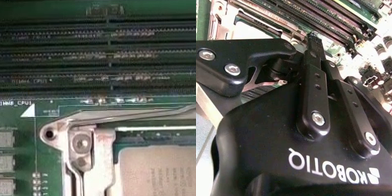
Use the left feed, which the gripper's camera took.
The distance separating the closed cpu cover at column 83, row 189 and pixel column 128, row 162 is roughly 2 centimetres.
Looking through the camera, the closed cpu cover at column 83, row 189 is about 17 centimetres away.
Pixel column 95, row 120 and pixel column 46, row 73 sit about 3 centimetres from each other.
Pixel column 63, row 17 has a depth from the camera of 18 centimetres.
In camera coordinates, pixel column 128, row 162 has a depth of 17 centimetres.
The distance between the lens and pixel column 161, row 77 is 19 centimetres.
Pixel column 95, row 120 has a depth from the camera of 18 centimetres.
